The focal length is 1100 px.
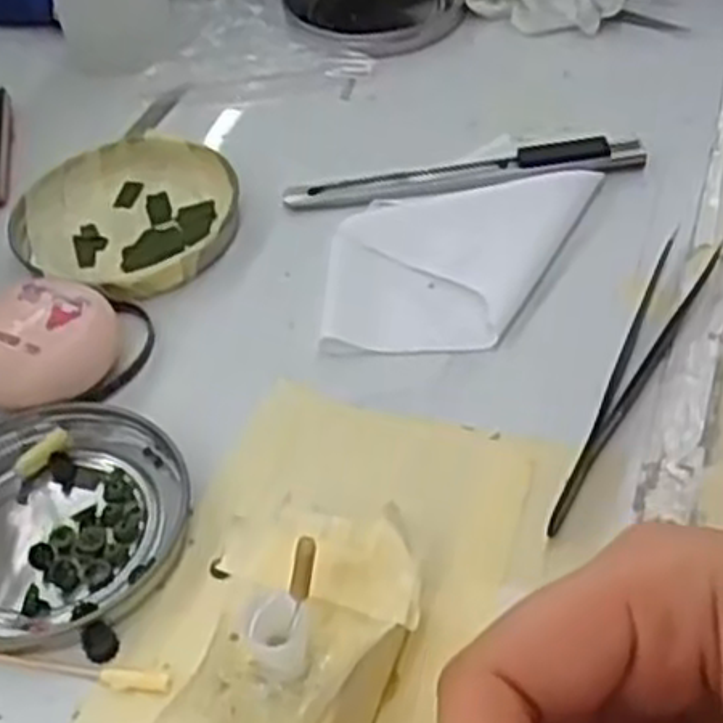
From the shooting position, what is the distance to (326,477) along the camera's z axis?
30.8 cm

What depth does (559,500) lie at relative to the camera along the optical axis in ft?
0.960

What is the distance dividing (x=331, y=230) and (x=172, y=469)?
4.29 inches

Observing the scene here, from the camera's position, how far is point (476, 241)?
367 mm

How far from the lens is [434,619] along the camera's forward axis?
0.904ft

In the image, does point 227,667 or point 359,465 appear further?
point 359,465

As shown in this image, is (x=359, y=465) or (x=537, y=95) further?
(x=537, y=95)

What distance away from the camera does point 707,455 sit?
301 mm

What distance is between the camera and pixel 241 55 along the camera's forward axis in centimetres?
46.6

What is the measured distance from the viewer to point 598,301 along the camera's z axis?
347 millimetres

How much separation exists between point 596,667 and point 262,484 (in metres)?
0.151

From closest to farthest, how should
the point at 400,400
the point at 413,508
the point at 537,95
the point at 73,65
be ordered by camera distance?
the point at 413,508 → the point at 400,400 → the point at 537,95 → the point at 73,65

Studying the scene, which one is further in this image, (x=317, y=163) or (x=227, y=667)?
(x=317, y=163)

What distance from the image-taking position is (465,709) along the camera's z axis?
0.168 meters

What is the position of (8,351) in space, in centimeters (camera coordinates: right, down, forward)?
(-10.3, -0.3, 32.9)

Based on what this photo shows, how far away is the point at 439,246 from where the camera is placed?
0.368 metres

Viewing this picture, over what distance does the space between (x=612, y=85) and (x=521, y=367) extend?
6.09 inches

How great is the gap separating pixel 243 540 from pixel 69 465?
86mm

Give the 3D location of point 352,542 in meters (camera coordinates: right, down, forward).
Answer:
(-0.002, 0.042, 0.253)

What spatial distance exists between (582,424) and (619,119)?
0.149 m

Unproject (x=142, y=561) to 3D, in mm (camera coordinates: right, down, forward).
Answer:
(-59, 54, 296)

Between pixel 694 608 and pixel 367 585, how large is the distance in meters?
0.087

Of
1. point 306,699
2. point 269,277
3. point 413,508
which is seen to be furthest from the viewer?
point 269,277
